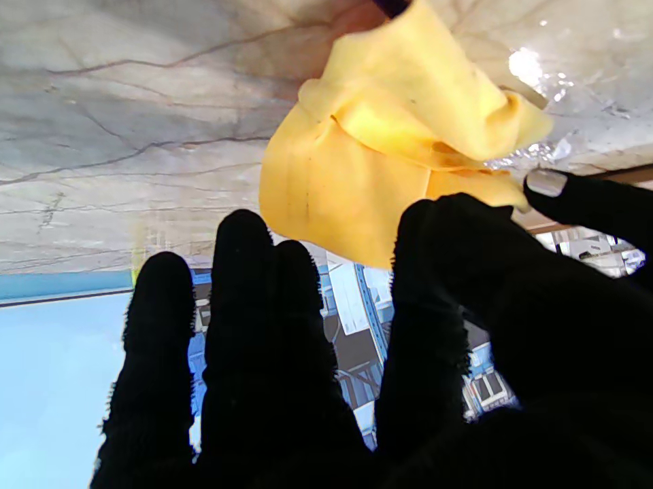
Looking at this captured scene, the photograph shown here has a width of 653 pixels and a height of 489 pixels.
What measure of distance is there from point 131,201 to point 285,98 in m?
0.125

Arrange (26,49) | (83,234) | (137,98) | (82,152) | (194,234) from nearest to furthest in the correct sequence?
(26,49), (137,98), (82,152), (83,234), (194,234)

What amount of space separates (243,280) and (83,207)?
0.507 feet

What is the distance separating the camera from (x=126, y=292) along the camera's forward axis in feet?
1.320

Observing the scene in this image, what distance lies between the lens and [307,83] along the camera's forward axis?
0.407 feet

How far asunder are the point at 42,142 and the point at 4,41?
0.055m

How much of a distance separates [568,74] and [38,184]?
0.780ft

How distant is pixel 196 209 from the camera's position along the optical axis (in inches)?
9.39

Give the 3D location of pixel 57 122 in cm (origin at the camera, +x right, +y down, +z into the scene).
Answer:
(-9.5, -4.3, 12.5)

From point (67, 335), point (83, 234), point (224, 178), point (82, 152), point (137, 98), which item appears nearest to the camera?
point (137, 98)

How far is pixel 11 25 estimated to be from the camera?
3.37 inches

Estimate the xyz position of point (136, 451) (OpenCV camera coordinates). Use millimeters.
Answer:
(-44, 48, 83)

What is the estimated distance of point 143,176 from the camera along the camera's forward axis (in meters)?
0.179

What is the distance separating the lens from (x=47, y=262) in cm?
30.7

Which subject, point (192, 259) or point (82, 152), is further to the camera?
point (192, 259)

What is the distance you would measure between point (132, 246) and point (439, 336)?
10.73 inches

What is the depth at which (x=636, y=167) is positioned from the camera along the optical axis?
312 millimetres

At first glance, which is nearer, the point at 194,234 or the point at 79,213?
the point at 79,213

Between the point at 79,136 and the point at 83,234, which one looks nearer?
the point at 79,136

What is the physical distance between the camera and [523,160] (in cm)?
24.8

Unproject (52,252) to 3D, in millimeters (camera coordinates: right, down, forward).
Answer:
(-216, 6, 281)

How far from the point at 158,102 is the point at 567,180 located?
6.50 inches

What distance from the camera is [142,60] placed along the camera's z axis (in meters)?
0.105
